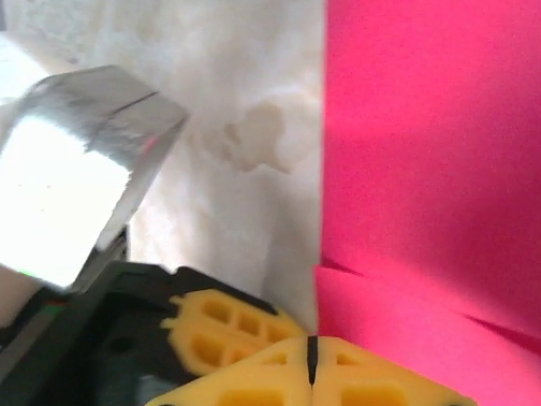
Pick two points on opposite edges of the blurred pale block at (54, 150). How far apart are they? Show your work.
True span ≈ 4.7 cm
Opposite edges: (2, 266), (91, 69)
Span in pixels = √((91 - 2)² + (266 - 69)²) = 216 px
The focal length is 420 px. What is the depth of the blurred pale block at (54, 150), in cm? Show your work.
Depth = focal length × true span / span in pixels = 420 × 4.7 / 216 = 9.1 cm
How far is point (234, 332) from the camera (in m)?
0.131
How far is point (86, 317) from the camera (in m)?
0.113
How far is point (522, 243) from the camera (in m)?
0.096
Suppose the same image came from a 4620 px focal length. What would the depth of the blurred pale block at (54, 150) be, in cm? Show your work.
Depth = focal length × true span / span in pixels = 4620 × 4.7 / 216 = 100.5 cm
